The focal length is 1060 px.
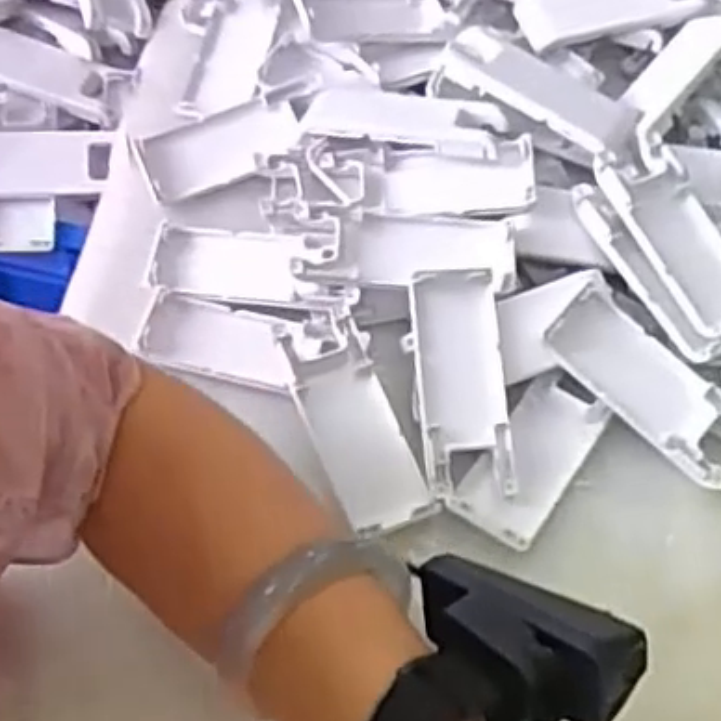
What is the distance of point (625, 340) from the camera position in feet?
1.633

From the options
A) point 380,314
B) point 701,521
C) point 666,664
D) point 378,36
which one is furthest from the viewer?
point 378,36

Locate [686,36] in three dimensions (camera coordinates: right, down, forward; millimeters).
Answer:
(178, -178, 591)

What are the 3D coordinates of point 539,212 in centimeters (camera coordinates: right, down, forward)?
(8.8, -7.3, 52.6)

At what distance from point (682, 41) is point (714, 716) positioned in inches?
14.06

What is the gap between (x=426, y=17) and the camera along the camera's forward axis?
0.594m

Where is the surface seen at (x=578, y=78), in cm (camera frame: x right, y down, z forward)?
(11.8, -15.2, 58.0)

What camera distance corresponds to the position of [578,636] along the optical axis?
0.318 meters

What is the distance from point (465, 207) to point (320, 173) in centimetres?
7.6

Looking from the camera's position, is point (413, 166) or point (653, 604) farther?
point (413, 166)

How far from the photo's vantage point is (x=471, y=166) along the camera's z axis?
53.2cm

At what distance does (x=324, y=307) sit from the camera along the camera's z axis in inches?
19.88

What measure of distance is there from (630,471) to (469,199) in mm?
152

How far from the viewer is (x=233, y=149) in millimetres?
548

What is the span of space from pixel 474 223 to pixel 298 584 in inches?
9.29

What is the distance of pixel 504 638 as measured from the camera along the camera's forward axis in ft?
1.059

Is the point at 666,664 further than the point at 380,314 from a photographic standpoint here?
No

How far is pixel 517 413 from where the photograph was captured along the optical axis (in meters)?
0.494

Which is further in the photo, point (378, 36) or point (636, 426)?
point (378, 36)

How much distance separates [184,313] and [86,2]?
228mm

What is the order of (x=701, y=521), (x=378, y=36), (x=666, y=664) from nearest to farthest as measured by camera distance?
(x=666, y=664)
(x=701, y=521)
(x=378, y=36)

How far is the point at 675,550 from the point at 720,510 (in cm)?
3.2

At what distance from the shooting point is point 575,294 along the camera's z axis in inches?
19.54
